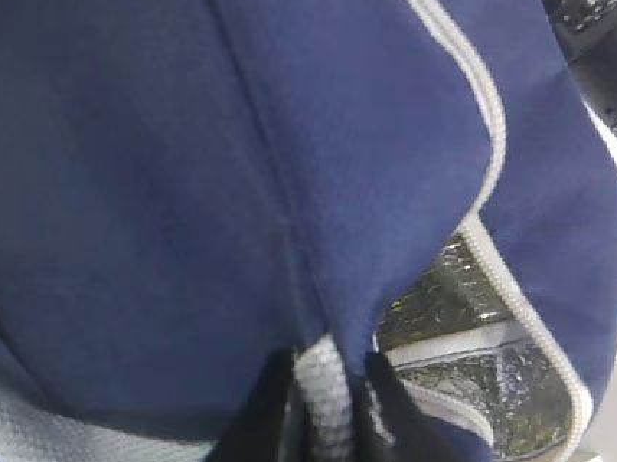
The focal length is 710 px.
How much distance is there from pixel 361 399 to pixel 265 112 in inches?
1.69

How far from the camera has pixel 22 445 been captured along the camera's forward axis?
0.13m

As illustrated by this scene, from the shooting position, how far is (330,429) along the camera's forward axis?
0.10m

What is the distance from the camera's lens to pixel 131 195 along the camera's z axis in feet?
0.40

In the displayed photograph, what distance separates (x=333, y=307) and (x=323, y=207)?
15mm

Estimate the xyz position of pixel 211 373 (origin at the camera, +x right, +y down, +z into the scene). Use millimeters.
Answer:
(-17, 25, 125)

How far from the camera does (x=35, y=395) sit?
0.14 metres

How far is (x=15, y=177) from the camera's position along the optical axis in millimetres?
130

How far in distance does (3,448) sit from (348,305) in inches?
2.94

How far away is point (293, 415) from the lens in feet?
0.31

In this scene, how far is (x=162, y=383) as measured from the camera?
0.429 feet

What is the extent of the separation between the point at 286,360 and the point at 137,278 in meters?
0.03

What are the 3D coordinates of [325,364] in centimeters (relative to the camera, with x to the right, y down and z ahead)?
(0.2, 2.0, 10.4)

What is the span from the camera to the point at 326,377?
106 millimetres

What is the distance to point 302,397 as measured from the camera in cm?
9.9

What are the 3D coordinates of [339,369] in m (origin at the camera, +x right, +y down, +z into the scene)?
(0.005, 0.020, 0.105)
